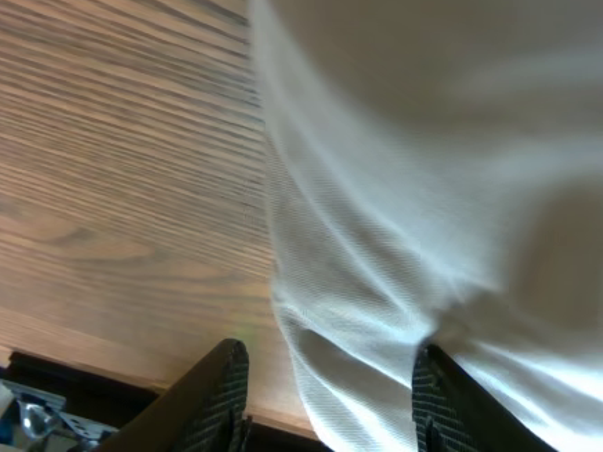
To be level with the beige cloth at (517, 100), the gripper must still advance 0.8 inches.
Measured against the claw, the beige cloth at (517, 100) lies right.
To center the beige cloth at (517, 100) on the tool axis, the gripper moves 1.5 inches right and 2.0 inches up.
